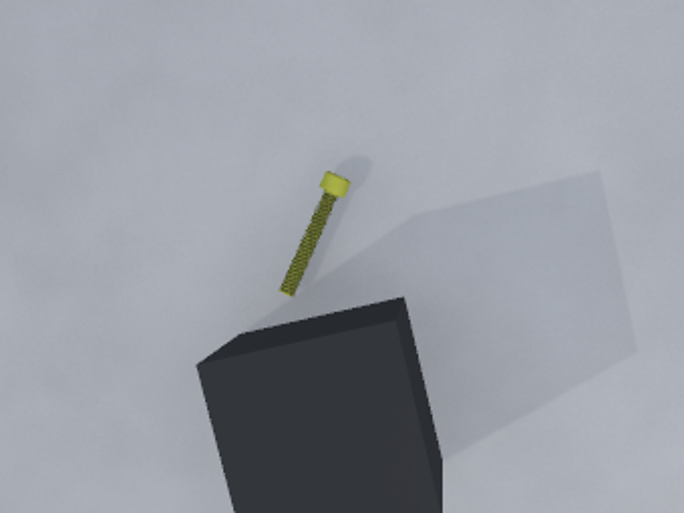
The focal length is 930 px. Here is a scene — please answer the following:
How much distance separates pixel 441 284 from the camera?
0.26 m

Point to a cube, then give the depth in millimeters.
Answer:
[324,429], 219 millimeters

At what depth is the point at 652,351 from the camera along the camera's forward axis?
0.26 m

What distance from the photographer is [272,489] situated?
22.1 centimetres

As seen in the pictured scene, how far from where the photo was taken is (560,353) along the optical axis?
261 mm

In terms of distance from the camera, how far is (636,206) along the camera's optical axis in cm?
25.6

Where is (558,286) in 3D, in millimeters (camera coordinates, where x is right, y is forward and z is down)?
(60, 260, 9)

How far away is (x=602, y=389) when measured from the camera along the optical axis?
260 millimetres

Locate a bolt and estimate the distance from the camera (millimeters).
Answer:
(314, 230), 260 millimeters

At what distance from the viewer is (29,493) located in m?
0.28

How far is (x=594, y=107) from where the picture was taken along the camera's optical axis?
0.838 ft

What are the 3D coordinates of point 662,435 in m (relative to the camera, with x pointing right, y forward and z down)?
(0.089, 0.259, 0.050)
